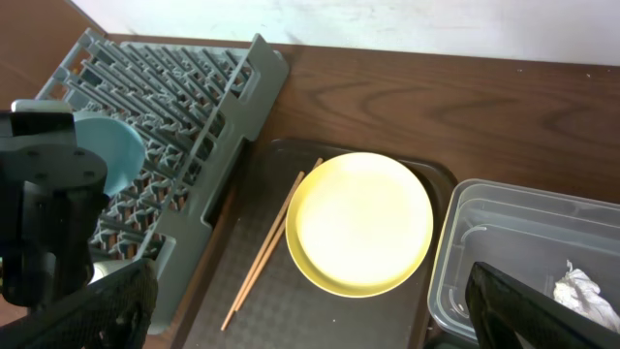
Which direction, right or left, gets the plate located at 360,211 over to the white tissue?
Right.

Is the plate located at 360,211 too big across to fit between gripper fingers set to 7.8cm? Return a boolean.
True

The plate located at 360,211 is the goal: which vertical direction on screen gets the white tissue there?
Up.

